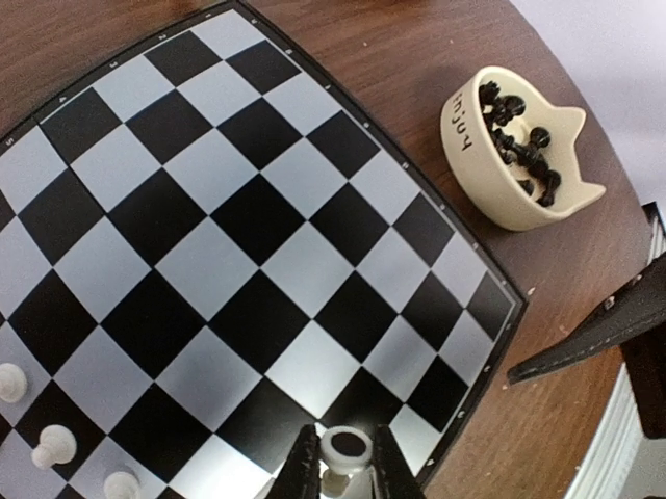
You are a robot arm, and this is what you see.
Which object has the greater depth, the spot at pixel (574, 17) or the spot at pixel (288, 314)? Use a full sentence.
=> Comparing the spot at pixel (288, 314) and the spot at pixel (574, 17), the more distant object is the spot at pixel (574, 17).
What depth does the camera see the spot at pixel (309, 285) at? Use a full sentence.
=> The spot at pixel (309, 285) is at a depth of 15.3 centimetres.
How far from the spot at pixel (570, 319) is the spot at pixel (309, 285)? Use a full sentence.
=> Measured in 3D, the distance from the spot at pixel (309, 285) to the spot at pixel (570, 319) is 24.1 centimetres.
